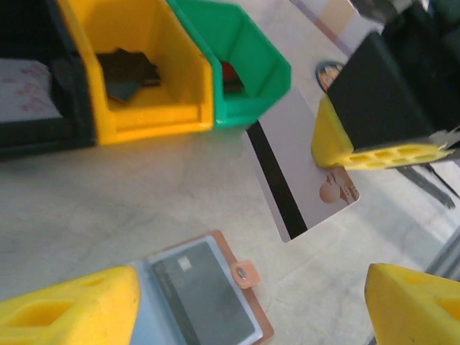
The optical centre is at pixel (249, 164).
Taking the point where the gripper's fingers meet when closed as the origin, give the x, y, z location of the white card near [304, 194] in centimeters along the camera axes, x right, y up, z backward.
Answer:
(3.1, 1.8, -8.7)
